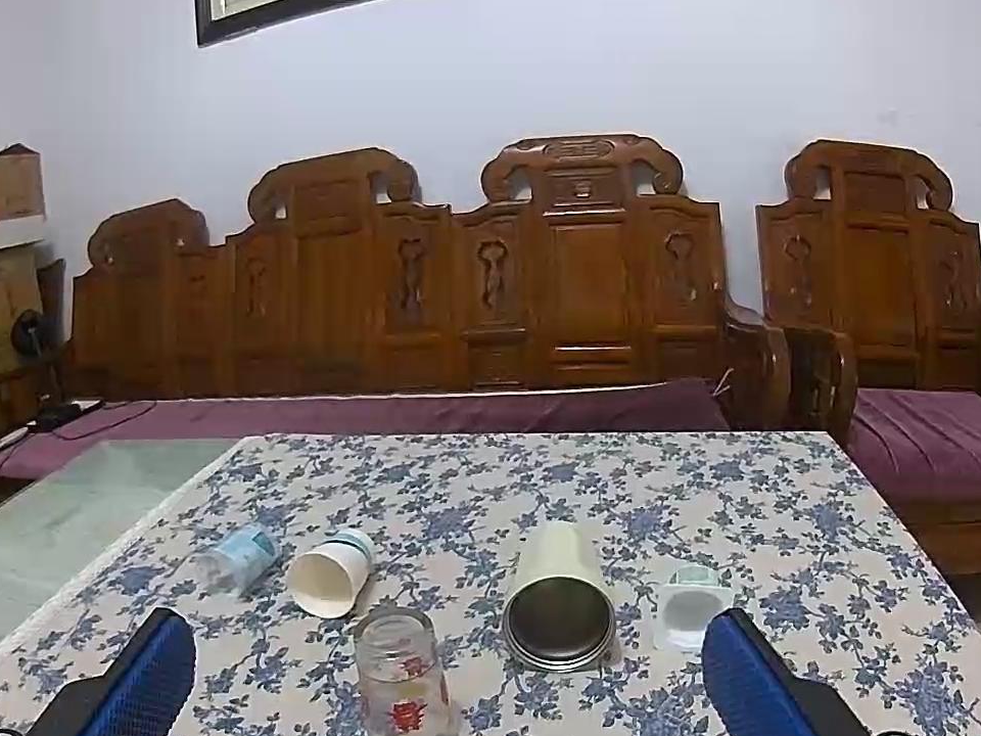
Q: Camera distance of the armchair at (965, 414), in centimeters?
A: ~109.3 cm
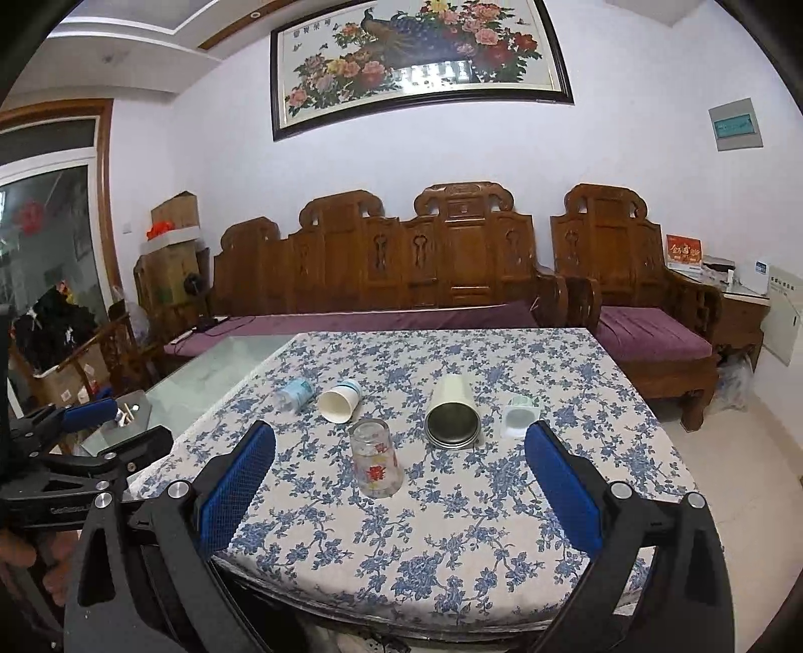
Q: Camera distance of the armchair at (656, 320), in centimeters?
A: ~106.2 cm
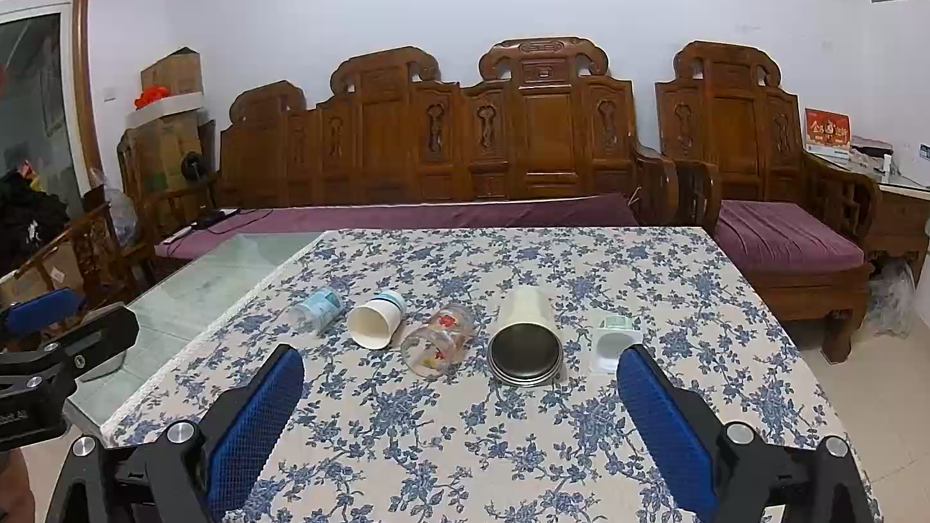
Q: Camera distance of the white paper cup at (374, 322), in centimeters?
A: ~55.1 cm
